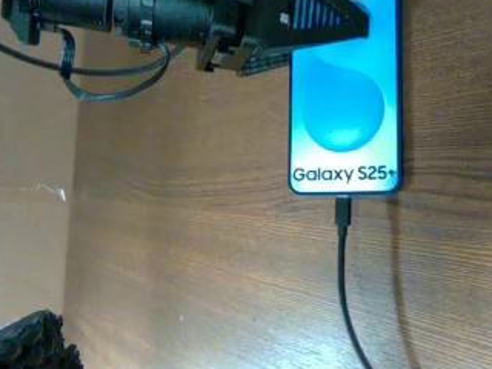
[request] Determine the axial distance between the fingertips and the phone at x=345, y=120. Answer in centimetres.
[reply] 24.1 centimetres.
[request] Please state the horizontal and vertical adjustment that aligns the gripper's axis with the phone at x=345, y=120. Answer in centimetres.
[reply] Right by 2.3 centimetres; down by 4.4 centimetres.
